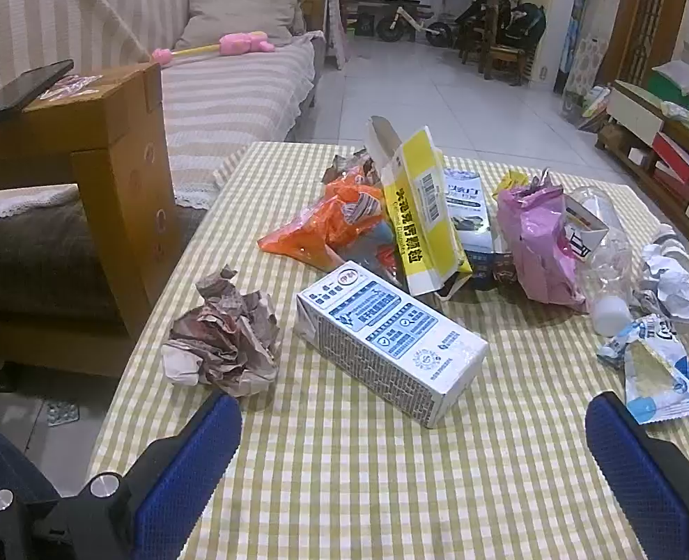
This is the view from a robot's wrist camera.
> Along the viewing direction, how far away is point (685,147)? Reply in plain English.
Its depth is about 1261mm.
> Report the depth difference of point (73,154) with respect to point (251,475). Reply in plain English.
Roughly 69mm farther from the camera.
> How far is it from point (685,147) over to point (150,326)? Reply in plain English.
Approximately 1875mm.
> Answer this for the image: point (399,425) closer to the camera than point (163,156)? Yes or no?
yes
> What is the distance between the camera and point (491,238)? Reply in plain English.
Roughly 325mm from the viewpoint.
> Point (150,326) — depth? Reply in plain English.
Close to 289mm.
